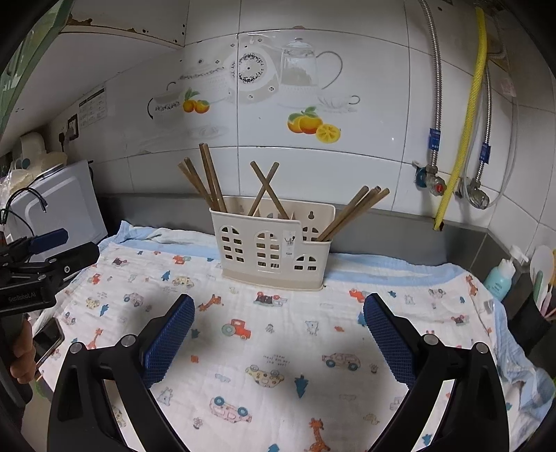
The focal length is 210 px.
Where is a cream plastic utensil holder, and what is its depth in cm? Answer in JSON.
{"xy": [263, 248], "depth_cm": 33.8}
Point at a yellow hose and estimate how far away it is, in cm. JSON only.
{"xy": [447, 198], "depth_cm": 35.3}
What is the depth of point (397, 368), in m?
0.066
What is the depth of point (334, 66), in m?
0.286
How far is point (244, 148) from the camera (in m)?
0.402
